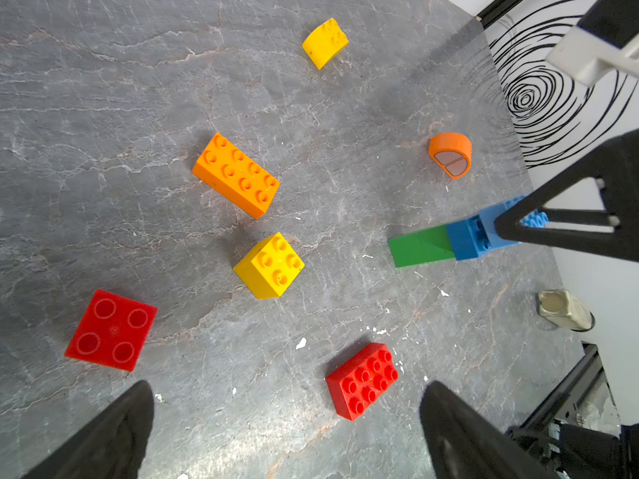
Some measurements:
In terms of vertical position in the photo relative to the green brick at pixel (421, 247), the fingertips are further down.
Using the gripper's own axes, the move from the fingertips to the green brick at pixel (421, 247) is 13.6 cm right, 5.3 cm down and 18.6 cm forward.
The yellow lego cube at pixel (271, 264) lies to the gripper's left.
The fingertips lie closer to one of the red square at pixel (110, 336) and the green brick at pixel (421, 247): the red square.
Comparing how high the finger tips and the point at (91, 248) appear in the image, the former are lower.
